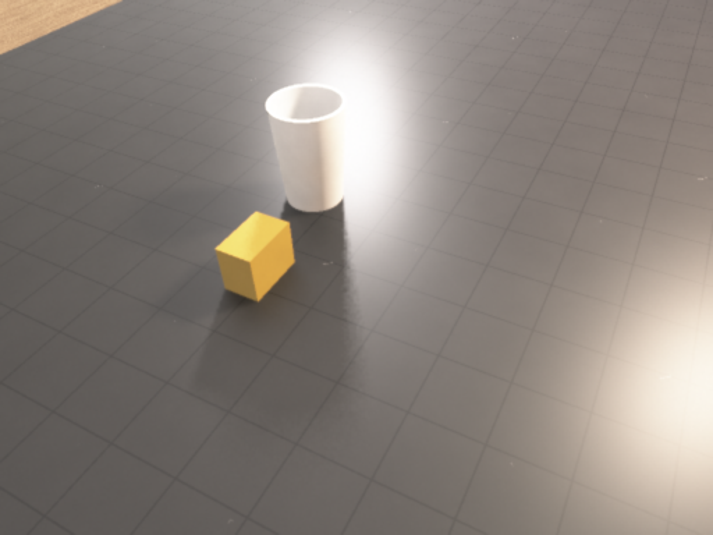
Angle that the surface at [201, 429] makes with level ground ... 0°
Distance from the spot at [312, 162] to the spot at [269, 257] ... 9 centimeters
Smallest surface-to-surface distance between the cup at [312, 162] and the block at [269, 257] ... 5 centimeters
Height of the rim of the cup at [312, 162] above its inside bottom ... 8 centimeters
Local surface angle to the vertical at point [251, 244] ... 90°
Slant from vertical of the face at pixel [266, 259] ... 0°
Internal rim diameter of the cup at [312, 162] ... 6 centimeters
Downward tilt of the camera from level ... 42°
